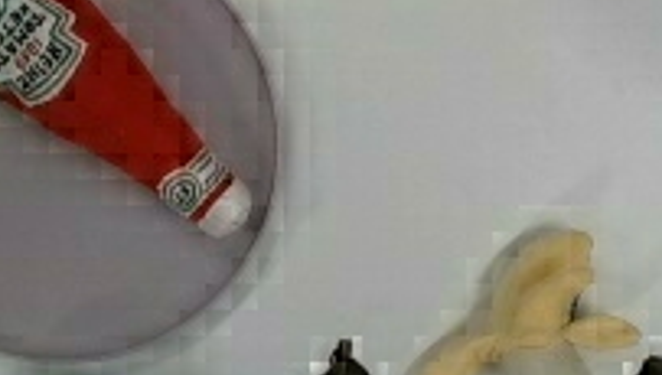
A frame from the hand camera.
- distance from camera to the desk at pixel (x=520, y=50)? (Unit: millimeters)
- 602mm
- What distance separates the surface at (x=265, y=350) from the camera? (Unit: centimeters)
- 59.4cm
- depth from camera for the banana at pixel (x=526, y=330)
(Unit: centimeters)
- 58.2cm
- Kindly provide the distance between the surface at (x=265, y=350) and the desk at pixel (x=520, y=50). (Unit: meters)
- 0.233m
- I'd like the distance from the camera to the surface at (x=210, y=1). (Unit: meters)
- 0.598m
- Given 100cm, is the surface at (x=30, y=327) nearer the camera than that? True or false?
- true
